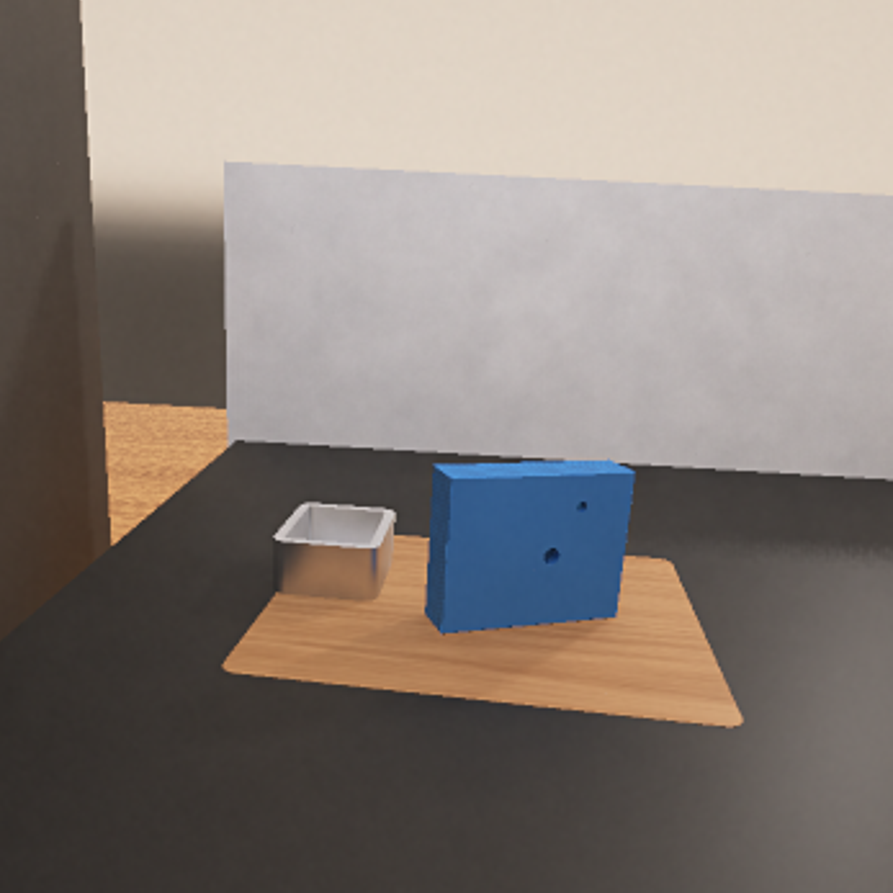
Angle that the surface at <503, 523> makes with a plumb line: 0°
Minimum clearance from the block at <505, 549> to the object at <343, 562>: 42 mm
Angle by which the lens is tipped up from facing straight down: 78°
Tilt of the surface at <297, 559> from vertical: 0°
